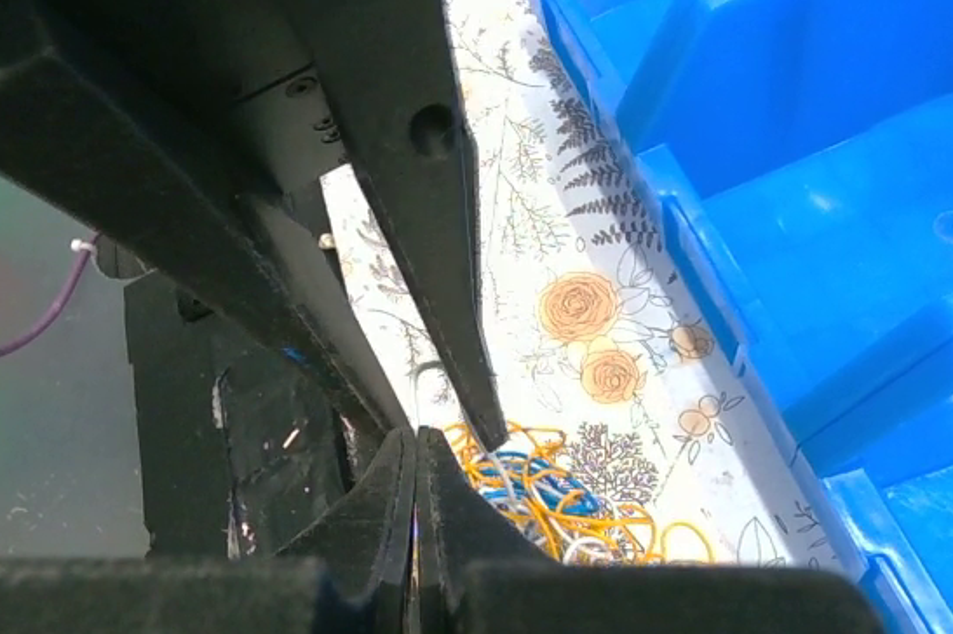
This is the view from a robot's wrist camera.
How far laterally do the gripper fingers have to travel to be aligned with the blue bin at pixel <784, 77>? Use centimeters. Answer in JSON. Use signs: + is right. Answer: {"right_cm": 14.9}
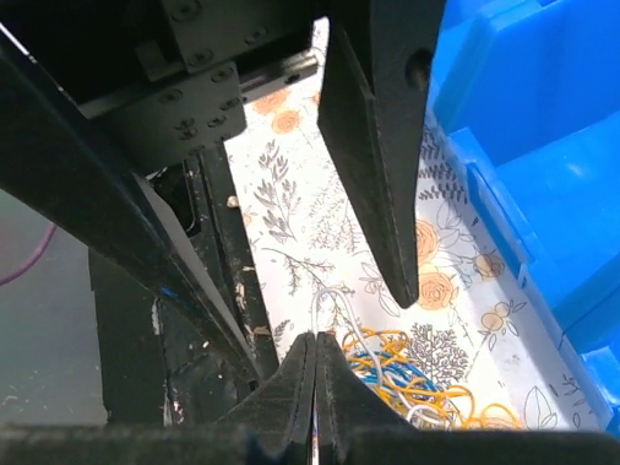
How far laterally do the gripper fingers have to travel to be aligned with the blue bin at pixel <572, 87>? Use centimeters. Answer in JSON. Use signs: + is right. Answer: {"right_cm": 15.6}
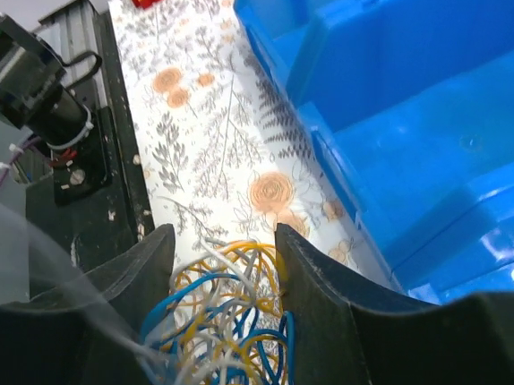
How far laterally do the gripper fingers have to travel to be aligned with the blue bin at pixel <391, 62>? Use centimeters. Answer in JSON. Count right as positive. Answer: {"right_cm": 12.6}
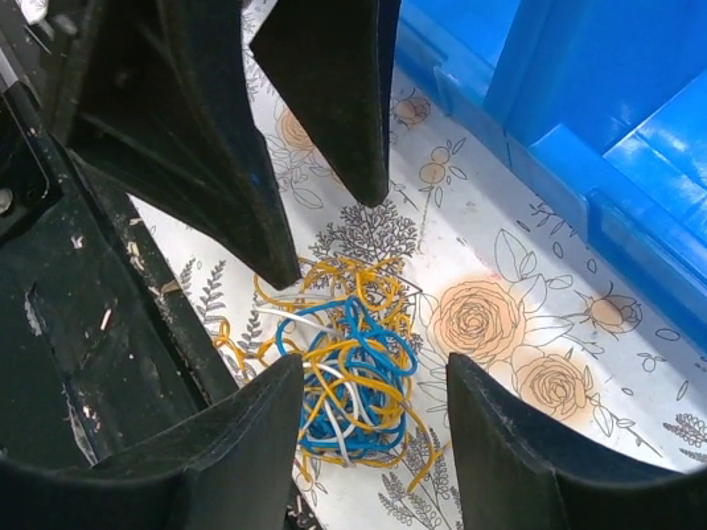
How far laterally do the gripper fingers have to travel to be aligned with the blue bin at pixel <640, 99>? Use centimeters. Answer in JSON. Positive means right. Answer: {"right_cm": 10.5}
